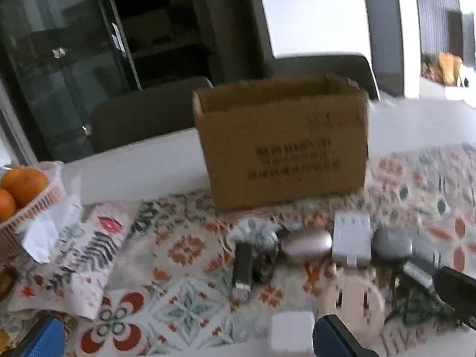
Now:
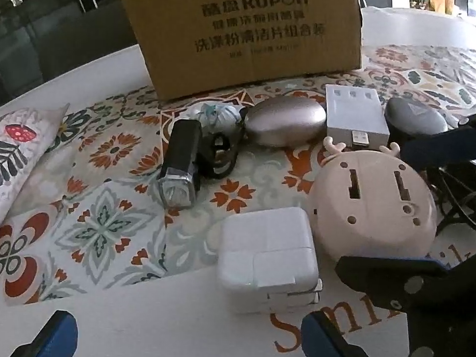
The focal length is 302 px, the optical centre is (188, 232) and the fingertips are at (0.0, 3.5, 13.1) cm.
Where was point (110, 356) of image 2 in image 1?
out of view
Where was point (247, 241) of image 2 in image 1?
[283, 328]
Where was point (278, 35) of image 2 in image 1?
[306, 170]
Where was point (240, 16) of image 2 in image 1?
[282, 157]
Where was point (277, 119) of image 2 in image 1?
[301, 246]
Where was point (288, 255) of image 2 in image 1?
[303, 336]
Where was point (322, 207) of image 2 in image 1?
[321, 310]
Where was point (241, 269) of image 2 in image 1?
[280, 344]
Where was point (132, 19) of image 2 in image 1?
[205, 151]
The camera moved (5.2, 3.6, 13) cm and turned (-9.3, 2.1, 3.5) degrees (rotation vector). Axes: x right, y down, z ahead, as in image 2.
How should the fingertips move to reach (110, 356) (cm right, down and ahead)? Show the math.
In image 1: out of view, so can't triangulate
Depth by eye ≈ 14.6 cm
Right of the camera ≈ -4.1 cm
Down from the camera ≈ 6.5 cm
Offset = (right, down, depth) - fingertips = (-4.1, 6.5, 14.6) - (0.0, 3.5, 13.1) = (-4.1, 3.0, 1.5) cm
Between the fingers? no
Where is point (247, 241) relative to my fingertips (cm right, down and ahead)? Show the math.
In image 1: (283, 328)
Lens distortion: too large to triangulate
Depth by eye ≈ 13.4 cm
Right of the camera = (x - centre x) * depth / focal length = (247 - 188) * 13.4 / 302 = 2.6 cm
Down from the camera = (y - centre y) * depth / focal length = (241 - 232) * 13.4 / 302 = 0.4 cm
Offset = (right, down, depth) - fingertips = (2.6, 0.4, 13.4) - (0.0, 3.5, 13.1) = (2.6, -3.1, 0.3) cm
Between the fingers? no
